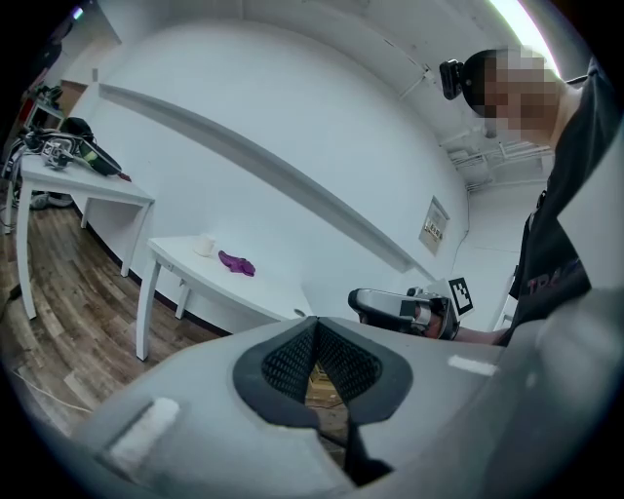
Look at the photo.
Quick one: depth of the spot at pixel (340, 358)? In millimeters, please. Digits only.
78
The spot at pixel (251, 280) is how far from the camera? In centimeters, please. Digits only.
69.9
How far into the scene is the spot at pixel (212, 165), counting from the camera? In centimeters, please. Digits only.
90.6
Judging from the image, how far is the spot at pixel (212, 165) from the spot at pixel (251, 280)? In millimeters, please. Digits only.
926
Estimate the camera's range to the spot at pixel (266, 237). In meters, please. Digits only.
1.057
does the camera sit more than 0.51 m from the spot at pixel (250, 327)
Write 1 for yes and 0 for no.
1
